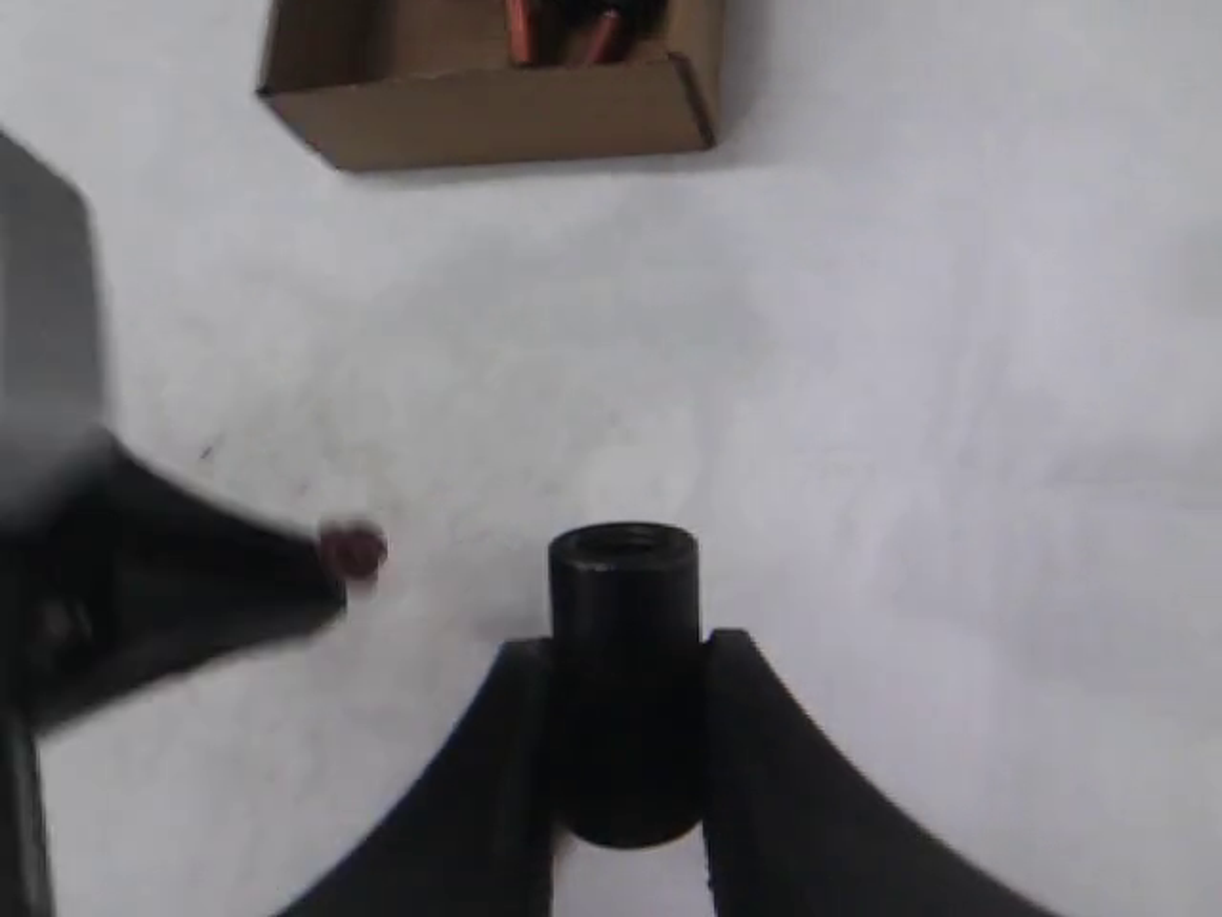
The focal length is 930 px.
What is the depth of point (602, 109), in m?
0.309
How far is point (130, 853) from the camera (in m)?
0.305
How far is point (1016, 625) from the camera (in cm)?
24.3
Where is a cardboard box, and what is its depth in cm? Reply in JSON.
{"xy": [487, 115], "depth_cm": 31.7}
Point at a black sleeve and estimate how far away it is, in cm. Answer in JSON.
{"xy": [625, 583], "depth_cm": 10.0}
